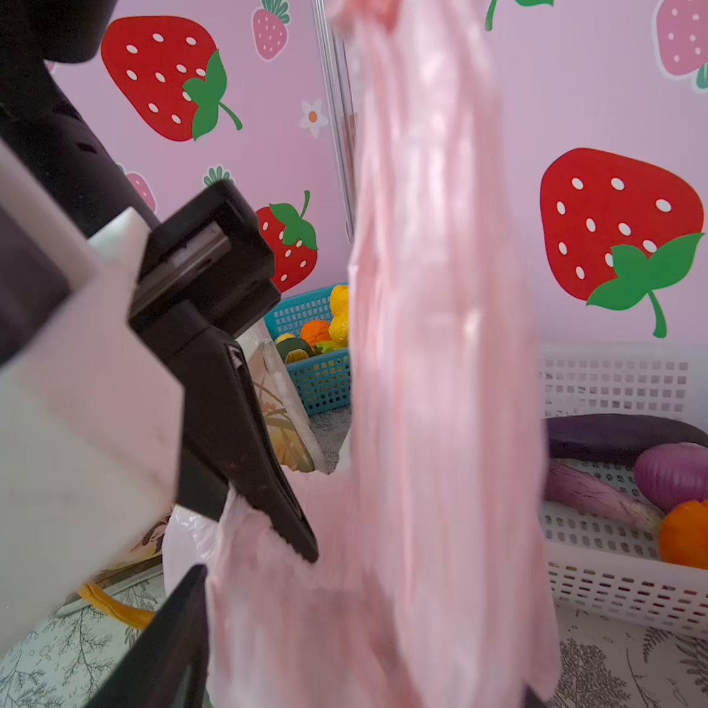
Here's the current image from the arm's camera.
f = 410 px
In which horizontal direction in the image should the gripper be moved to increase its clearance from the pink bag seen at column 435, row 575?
left
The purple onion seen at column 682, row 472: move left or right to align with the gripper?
left
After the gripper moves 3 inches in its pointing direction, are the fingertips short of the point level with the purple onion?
yes
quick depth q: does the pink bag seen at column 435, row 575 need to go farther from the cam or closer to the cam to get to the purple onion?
farther
